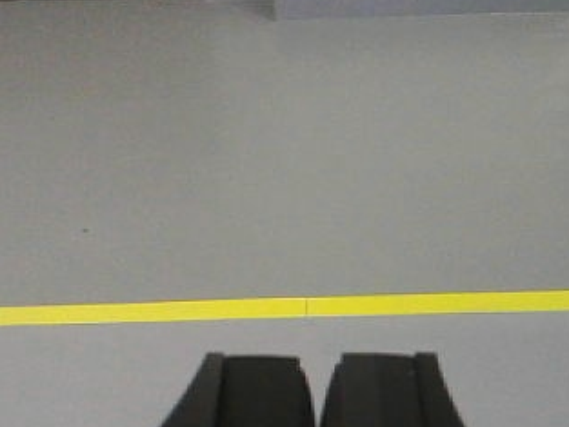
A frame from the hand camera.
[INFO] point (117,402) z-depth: 140 centimeters
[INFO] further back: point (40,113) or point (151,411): Point (40,113)
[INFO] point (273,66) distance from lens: 246 centimeters
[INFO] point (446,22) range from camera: 265 centimeters
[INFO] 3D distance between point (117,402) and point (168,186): 65 centimeters
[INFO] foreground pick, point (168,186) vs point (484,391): Point (484,391)
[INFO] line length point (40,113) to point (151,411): 115 centimeters
